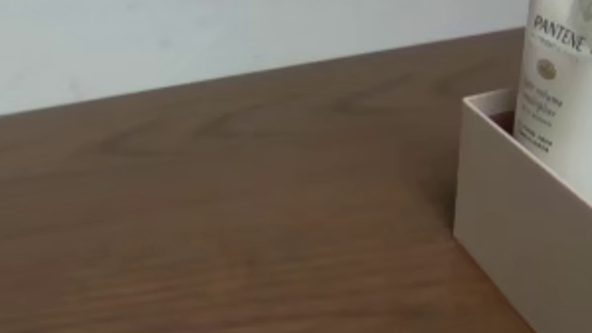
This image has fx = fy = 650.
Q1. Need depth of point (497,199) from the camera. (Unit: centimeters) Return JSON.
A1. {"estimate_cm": 32.8}

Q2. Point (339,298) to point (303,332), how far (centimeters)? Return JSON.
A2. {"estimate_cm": 3.1}

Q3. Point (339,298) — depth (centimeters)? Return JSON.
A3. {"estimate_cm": 35.6}

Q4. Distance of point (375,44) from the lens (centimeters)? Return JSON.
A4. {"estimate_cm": 64.3}

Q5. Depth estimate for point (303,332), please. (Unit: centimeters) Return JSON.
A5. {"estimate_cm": 33.6}

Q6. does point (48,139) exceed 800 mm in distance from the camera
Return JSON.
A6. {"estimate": false}

